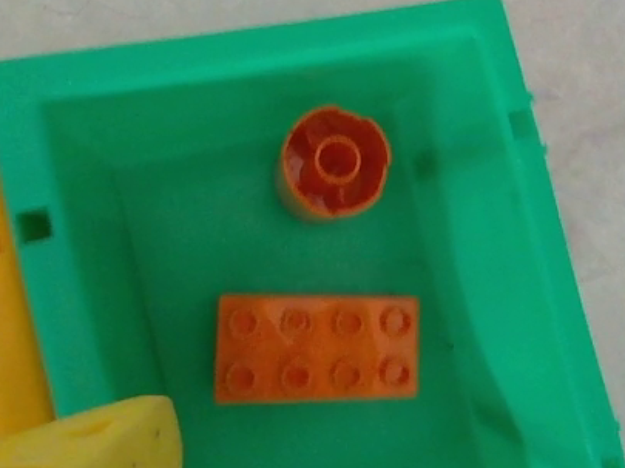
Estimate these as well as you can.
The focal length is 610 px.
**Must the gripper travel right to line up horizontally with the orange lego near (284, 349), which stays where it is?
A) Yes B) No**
B

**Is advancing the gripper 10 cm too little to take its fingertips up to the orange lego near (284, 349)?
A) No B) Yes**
A

